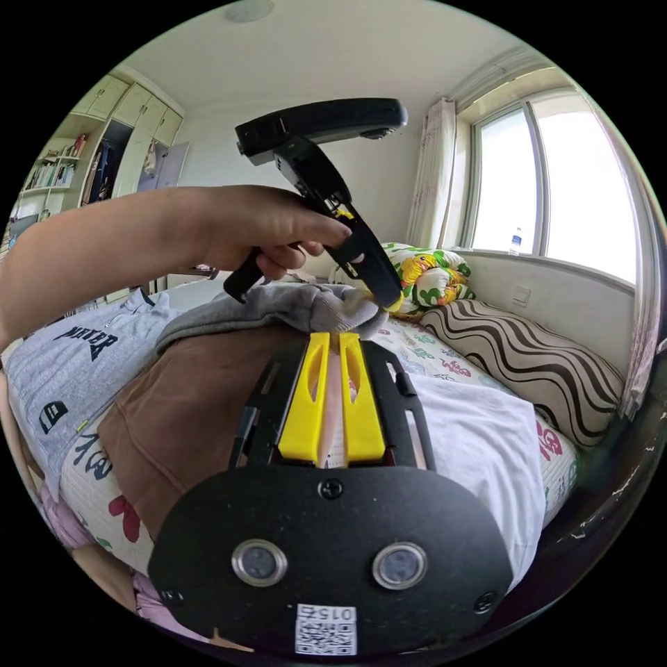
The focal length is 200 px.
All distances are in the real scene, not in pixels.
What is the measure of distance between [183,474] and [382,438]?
0.15 meters

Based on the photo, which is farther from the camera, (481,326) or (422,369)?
(481,326)

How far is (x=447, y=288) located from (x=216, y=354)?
3.626ft

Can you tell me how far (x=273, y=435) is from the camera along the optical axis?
0.06m

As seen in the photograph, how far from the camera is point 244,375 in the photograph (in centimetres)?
16.6

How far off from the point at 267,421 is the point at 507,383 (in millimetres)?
759

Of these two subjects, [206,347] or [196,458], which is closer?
[196,458]

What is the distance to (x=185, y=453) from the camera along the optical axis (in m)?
0.11

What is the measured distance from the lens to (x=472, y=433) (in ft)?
0.68

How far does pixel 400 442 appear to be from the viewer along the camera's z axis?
0.06 metres

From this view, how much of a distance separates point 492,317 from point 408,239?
1444 mm

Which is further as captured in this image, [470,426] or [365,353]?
[470,426]

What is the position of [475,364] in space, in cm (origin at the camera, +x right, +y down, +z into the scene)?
(55.8, 10.4, 65.5)

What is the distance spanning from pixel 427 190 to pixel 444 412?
206.3cm

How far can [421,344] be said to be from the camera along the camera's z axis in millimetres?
758

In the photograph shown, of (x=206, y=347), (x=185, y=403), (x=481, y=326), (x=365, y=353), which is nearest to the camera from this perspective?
(x=365, y=353)

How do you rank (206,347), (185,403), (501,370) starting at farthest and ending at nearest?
(501,370), (206,347), (185,403)

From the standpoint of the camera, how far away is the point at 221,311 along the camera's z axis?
219 mm

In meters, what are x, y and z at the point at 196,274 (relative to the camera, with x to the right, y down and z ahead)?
(-1.335, -0.613, 1.571)

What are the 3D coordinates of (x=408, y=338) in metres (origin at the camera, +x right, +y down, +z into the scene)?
(0.324, -0.001, 0.821)

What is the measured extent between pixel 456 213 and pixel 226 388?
2136mm

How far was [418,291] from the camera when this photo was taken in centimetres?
99.0

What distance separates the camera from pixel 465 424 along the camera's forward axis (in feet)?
0.73
